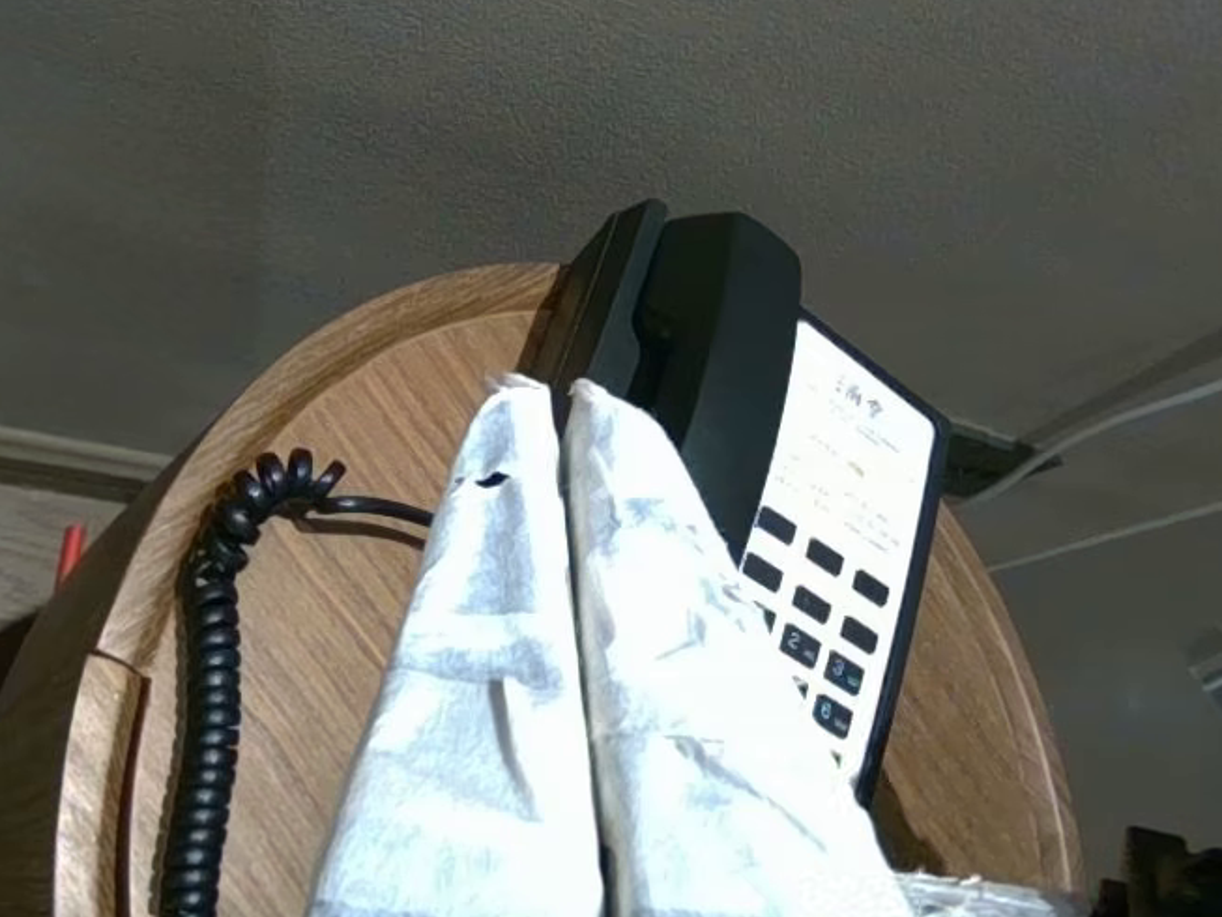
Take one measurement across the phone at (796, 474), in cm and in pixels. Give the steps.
Real span ≈ 16.9 cm
Edge pixels: (605, 225), (912, 624)
Span in the image = √((912 - 605)² + (624 - 225)²) = 503 px
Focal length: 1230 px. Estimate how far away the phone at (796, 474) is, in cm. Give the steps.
Depth = focal length · real span / span in the image = 1230 · 16.9 / 503 = 41.3 cm
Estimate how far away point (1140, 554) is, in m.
1.071
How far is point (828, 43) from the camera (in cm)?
47.5
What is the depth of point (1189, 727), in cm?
101.0
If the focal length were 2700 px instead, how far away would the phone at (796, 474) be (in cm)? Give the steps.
Depth = focal length · real span / span in the image = 2700 · 16.9 / 503 = 90.7 cm
